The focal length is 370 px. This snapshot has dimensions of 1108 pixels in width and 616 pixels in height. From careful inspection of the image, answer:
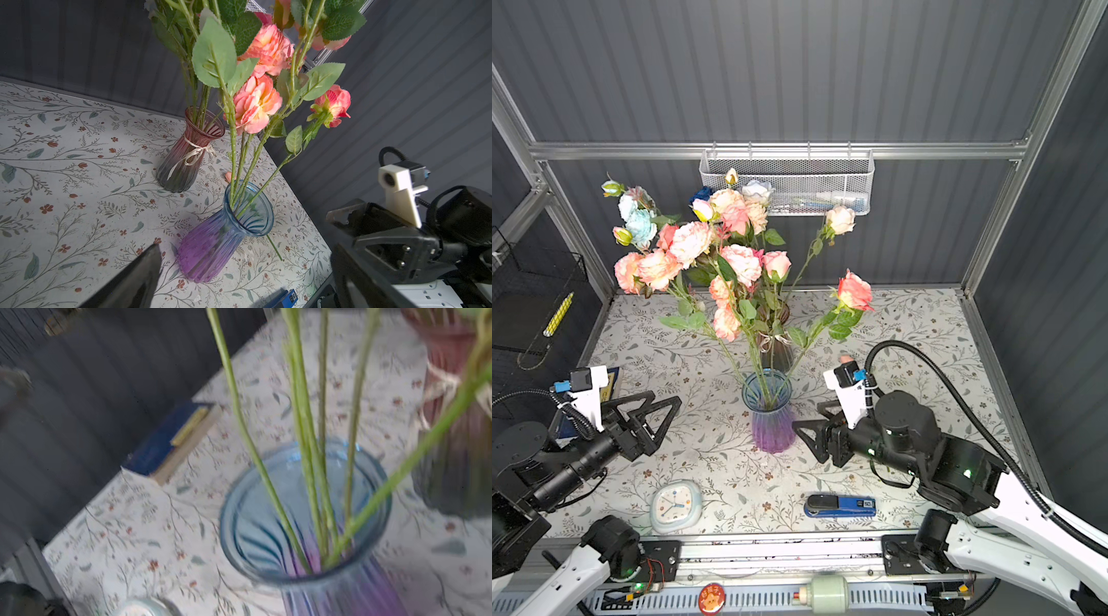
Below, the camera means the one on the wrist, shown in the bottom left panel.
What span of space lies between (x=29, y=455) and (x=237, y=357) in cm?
45.9

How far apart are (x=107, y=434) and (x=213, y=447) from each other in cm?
24.5

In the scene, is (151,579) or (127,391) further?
(127,391)

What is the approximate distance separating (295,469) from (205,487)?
1.191 ft

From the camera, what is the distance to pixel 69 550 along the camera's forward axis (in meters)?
0.623

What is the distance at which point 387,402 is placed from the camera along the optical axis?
569 mm

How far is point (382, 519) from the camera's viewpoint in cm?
19.2

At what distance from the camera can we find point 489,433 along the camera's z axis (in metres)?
0.331

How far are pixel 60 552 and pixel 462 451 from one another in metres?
0.616

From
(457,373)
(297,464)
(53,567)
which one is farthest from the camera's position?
(53,567)

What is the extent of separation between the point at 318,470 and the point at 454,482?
20.6 cm

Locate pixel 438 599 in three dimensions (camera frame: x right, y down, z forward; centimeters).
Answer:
(18.6, 12.7, 36.3)

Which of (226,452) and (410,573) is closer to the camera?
(410,573)

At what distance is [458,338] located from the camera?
28.6 cm

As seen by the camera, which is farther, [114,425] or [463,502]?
[114,425]

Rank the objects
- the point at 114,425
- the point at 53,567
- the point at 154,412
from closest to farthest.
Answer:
1. the point at 53,567
2. the point at 114,425
3. the point at 154,412

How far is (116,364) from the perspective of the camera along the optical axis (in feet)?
2.379

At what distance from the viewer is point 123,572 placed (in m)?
0.543

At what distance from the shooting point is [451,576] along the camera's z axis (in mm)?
374

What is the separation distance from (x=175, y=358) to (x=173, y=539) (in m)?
0.409

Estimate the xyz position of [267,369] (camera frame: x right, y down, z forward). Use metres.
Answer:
(0.037, -0.165, 0.754)

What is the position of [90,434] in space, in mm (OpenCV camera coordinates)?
(-310, -49, 726)

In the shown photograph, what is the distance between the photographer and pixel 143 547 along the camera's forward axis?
1.838ft
